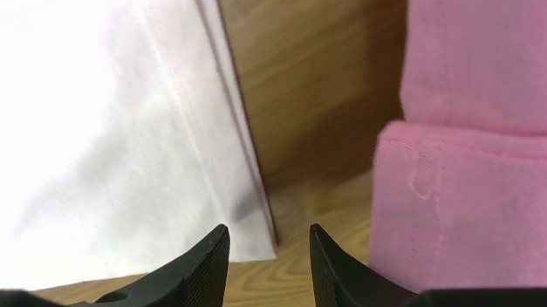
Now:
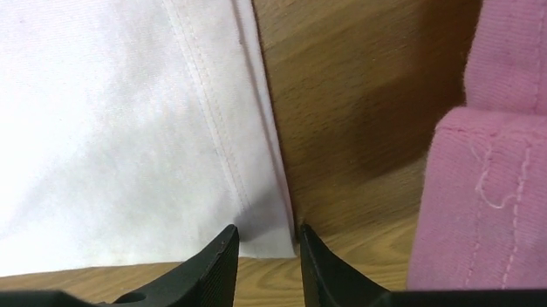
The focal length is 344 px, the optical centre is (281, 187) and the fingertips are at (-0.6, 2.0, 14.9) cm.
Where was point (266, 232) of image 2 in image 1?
[247, 236]
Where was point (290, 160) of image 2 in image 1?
[266, 171]
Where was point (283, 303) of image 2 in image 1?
[267, 303]
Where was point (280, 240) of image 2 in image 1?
[261, 243]
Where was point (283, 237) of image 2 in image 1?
[264, 241]
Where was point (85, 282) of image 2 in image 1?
[77, 296]
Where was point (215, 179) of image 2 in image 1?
[198, 191]
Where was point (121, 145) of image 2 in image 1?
[112, 164]
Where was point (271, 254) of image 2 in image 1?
[253, 257]
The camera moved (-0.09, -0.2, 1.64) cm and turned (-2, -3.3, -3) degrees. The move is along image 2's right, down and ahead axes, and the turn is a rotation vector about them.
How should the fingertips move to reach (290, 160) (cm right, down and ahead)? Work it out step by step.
In image 1: (266, 171)
Lens distortion: small
With the camera's turn undone = (266, 171) rotated by (2, 3.3, 3) degrees = (287, 159)
Parallax in x = 287 - 290 = -3 px, too small to triangulate
Estimated depth: about 13.3 cm
Right of the camera = (x - centre x) * depth / focal length = (290 - 281) * 13.3 / 344 = 0.3 cm
Down from the camera = (y - centre y) * depth / focal length = (160 - 187) * 13.3 / 344 = -1.0 cm
From the fingertips = (right, down, depth) - fingertips = (0.3, -1.0, 13.3) - (-0.6, 2.0, 14.9) = (0.9, -3.0, -1.6) cm
Between the fingers? no
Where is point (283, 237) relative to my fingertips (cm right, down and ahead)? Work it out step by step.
In image 1: (264, 241)
Lens distortion: small
With the camera's turn undone = (264, 241) rotated by (2, 3.3, 3) degrees = (281, 228)
Parallax in y = 228 - 237 = -9 px, too small to triangulate
Estimated depth: about 15.2 cm
Right of the camera = (x - centre x) * depth / focal length = (283 - 281) * 15.2 / 344 = 0.1 cm
Down from the camera = (y - centre y) * depth / focal length = (237 - 187) * 15.2 / 344 = 2.2 cm
From the fingertips = (right, down, depth) - fingertips = (0.1, 2.2, 15.2) - (-0.6, 2.0, 14.9) = (0.7, 0.2, 0.3) cm
Between the fingers? yes
